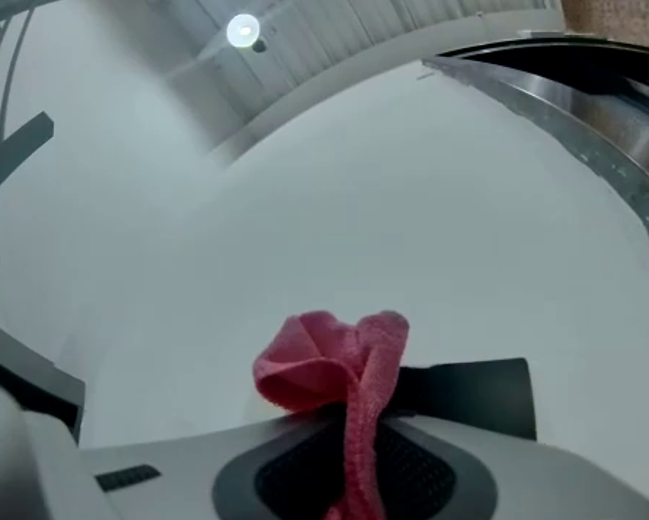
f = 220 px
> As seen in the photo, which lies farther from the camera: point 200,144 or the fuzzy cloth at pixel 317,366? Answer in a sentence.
The more distant is point 200,144.
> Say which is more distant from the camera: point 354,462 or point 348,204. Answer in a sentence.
It would be point 348,204.
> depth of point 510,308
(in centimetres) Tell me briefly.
Estimated at 7.9 cm.
